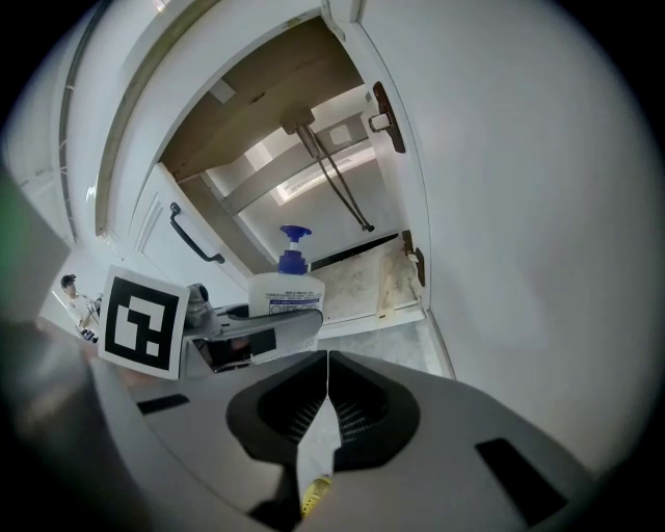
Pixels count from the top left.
The cupboard floor @ (357, 275) is at a depth of 41.8 cm.
The z-distance from the camera to the spot at (237, 246) is 58.3 cm.
A straight line from the cupboard floor @ (357, 275) to the spot at (277, 244) would be 47.7 cm long.
The spot at (419, 348) sits deeper in the scene than the spot at (413, 260), by 18.8 cm.
distance from the spot at (306, 314) to the spot at (419, 348) is roughly 42.1 cm
Comparing the spot at (306, 314) with the spot at (203, 208), the object at greater depth is the spot at (203, 208).
